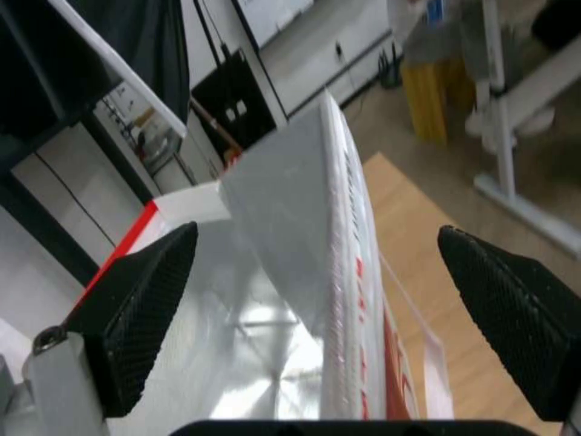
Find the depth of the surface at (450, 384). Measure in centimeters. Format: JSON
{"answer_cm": 32.7}

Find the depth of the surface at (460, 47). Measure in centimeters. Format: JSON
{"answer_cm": 134.2}

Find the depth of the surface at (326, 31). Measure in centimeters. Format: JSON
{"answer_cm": 241.5}

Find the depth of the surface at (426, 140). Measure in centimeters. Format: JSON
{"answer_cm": 179.2}

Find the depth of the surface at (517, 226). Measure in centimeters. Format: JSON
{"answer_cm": 116.3}

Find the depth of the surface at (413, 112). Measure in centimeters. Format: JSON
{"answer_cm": 177.9}

